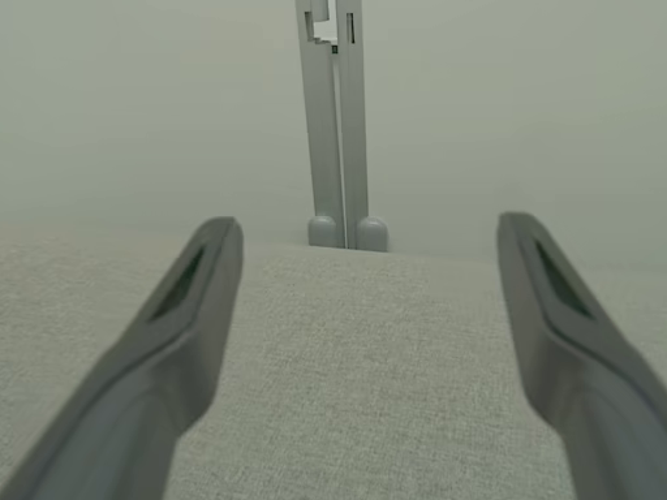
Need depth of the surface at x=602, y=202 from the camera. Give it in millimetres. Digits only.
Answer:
761
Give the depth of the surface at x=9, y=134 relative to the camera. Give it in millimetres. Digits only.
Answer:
941
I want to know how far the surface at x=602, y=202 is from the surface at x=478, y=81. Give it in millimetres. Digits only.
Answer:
210
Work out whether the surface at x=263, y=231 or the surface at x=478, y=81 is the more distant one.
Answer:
surface at x=263, y=231
